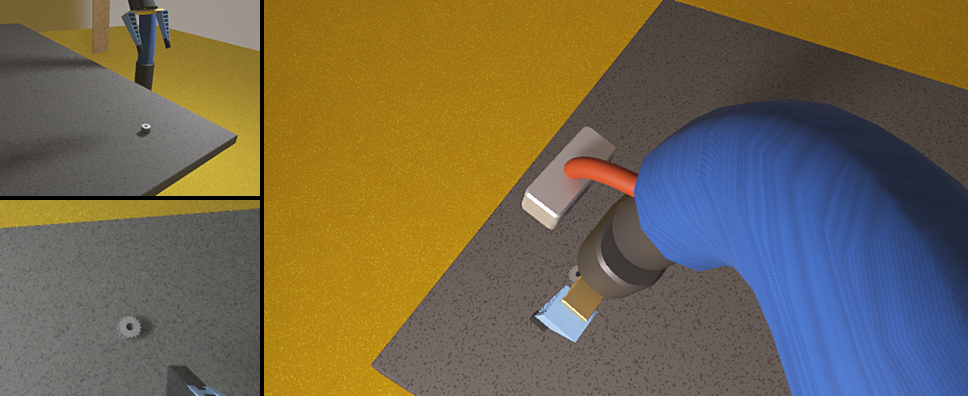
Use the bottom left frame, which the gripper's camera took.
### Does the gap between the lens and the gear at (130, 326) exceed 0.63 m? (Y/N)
N

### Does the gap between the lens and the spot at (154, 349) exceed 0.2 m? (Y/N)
Y

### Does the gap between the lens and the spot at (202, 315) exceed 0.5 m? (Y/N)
N

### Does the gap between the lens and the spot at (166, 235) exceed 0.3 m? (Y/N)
Y

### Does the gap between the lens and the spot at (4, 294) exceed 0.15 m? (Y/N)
Y

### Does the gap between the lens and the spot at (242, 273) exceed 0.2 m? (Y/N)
Y

